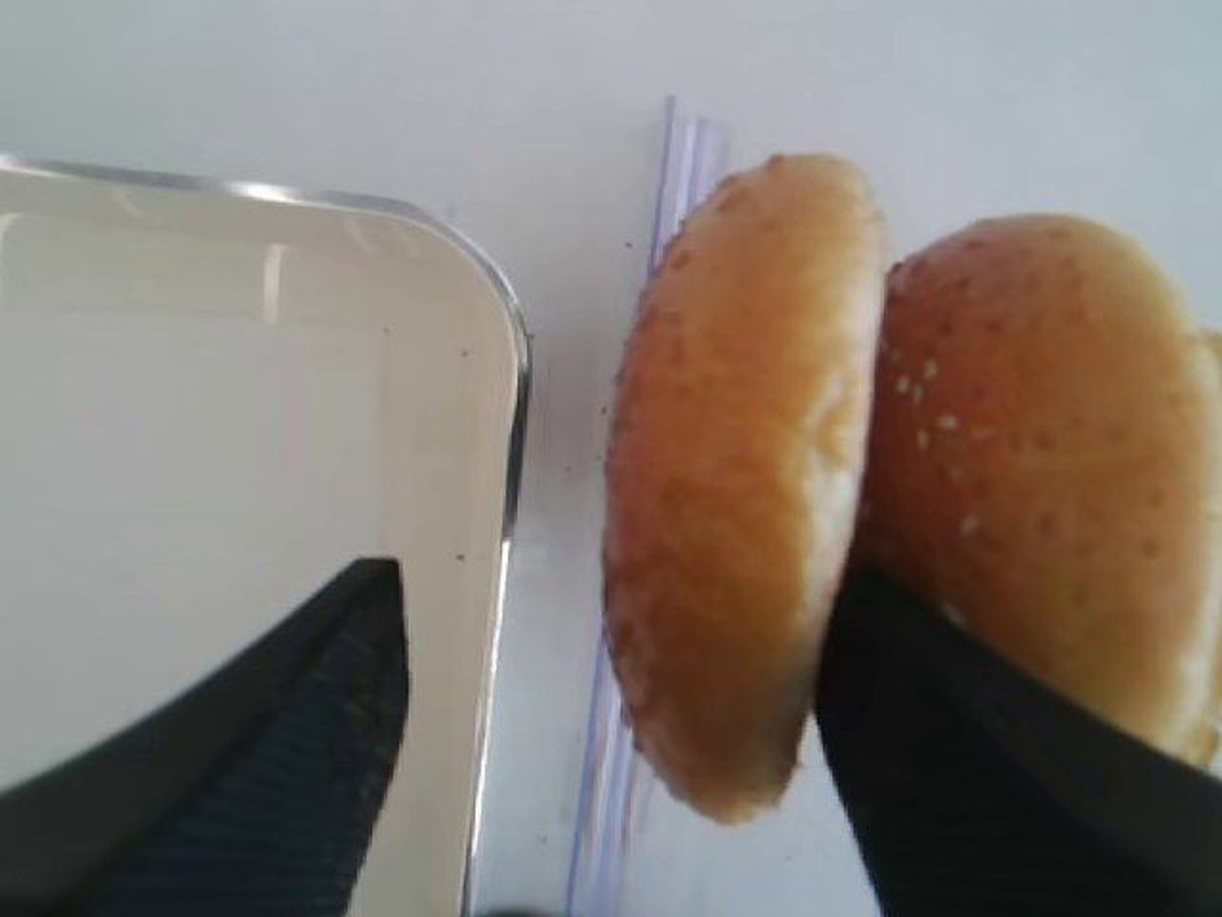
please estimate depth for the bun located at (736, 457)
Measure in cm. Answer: about 9.7 cm
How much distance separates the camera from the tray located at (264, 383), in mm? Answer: about 190 mm
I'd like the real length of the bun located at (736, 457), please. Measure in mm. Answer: about 82 mm
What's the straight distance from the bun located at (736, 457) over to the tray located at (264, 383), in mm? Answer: about 126 mm
